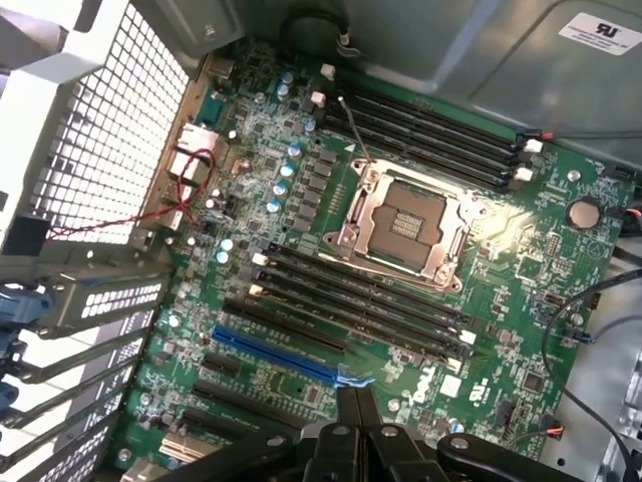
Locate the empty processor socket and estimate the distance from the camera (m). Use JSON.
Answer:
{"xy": [406, 216], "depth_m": 0.279}

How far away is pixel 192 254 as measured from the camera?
0.28 meters

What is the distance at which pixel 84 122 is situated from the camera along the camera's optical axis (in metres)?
0.17

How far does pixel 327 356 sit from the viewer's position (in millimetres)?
278

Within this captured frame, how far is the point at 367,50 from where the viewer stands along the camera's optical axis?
0.26 m

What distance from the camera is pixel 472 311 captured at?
0.908 feet

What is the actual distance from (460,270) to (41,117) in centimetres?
25.0

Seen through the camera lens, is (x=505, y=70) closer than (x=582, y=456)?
Yes

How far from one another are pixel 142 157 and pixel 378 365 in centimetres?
20.4

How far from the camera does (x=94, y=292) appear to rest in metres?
0.19

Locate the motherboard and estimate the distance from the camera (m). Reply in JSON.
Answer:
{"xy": [301, 201], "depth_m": 0.281}

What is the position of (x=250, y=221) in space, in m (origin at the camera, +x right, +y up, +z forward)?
(-0.050, 0.017, 0.282)

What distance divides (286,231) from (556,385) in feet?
0.71

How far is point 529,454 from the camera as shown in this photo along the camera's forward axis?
0.27m

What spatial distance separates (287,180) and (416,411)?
18.6 cm

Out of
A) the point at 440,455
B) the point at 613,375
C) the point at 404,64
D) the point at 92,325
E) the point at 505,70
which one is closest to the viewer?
the point at 440,455

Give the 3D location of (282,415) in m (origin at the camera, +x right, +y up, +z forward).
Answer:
(-0.026, -0.117, 0.273)

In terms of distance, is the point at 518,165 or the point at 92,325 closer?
the point at 92,325

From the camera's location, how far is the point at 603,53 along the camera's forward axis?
0.18m
